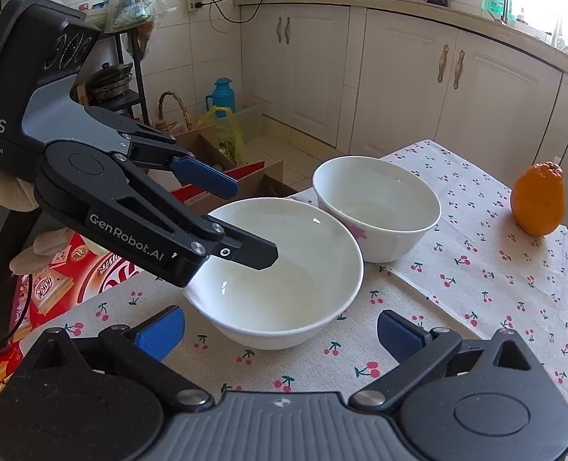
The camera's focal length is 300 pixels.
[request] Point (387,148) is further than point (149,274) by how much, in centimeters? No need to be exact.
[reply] Roughly 93 cm
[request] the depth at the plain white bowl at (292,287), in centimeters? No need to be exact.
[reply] Roughly 22 cm
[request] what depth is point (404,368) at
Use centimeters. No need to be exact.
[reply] Roughly 7 cm
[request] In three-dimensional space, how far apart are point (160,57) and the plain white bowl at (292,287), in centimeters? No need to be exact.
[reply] Roughly 157 cm
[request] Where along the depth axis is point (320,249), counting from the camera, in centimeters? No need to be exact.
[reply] Roughly 21 cm
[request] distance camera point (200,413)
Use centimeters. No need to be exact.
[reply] Roughly 5 cm
